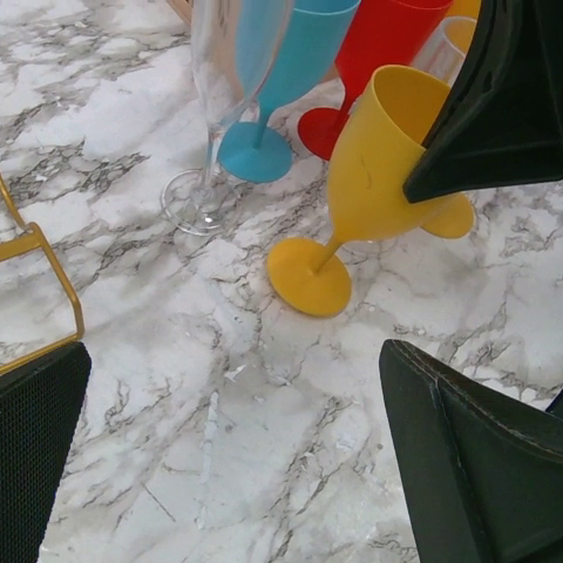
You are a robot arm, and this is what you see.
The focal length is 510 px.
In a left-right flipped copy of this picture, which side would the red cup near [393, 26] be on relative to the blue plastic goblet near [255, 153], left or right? Left
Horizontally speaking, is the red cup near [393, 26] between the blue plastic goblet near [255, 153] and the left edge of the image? No
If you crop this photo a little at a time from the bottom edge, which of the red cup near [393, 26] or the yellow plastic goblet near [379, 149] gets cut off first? The yellow plastic goblet
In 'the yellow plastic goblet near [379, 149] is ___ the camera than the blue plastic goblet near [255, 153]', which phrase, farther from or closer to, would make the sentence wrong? Farther from
